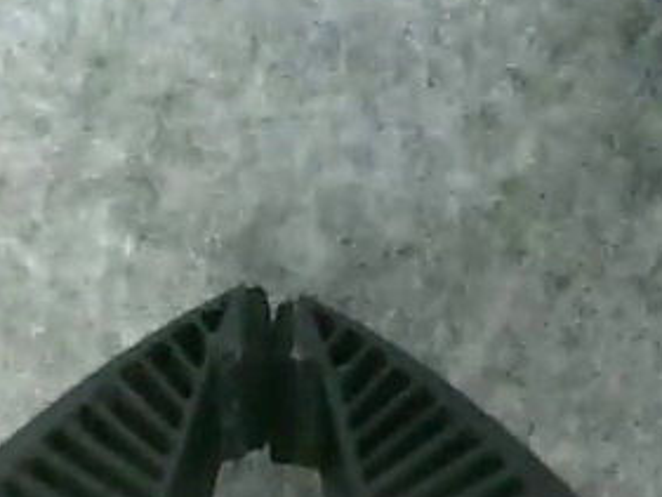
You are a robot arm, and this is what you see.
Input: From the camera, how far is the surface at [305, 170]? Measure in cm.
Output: 14.6 centimeters.
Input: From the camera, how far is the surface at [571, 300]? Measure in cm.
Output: 14.5 centimeters.
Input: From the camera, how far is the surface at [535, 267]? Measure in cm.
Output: 14.5 centimeters.
